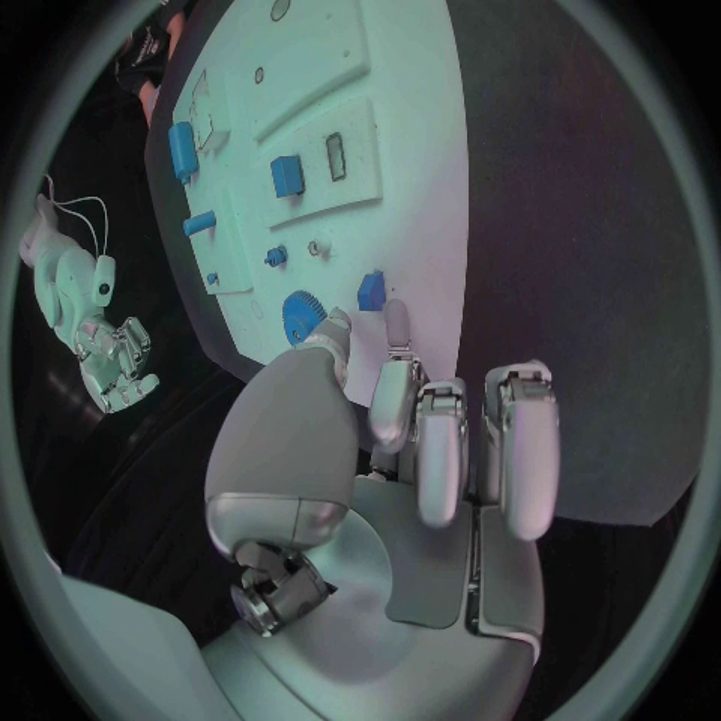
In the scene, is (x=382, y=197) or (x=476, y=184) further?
(x=382, y=197)

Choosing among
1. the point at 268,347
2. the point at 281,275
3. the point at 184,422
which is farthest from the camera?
the point at 184,422

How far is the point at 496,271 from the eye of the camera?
103 mm

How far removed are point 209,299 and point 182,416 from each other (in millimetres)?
687

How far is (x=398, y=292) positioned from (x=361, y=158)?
77 mm

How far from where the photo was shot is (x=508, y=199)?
0.081 meters

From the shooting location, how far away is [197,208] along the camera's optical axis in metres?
0.217

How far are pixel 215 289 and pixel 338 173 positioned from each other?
0.874 ft

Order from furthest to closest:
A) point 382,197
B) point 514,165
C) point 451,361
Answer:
point 451,361
point 382,197
point 514,165

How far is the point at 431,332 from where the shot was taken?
0.144 metres

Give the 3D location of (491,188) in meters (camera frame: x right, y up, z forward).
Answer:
(0.070, 0.075, 0.083)

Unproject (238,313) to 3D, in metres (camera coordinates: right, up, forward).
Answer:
(-0.198, 0.061, 0.288)

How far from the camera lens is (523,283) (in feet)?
0.319

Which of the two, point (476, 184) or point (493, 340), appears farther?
point (493, 340)

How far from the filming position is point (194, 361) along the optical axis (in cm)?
87.7

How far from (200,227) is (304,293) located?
151 millimetres

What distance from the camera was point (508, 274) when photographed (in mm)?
100

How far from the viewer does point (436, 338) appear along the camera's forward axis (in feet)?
0.474

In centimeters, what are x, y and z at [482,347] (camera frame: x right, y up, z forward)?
(8.4, 0.7, 13.0)

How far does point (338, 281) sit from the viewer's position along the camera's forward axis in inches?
6.47

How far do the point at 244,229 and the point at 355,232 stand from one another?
0.479 feet

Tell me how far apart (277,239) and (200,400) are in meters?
0.927
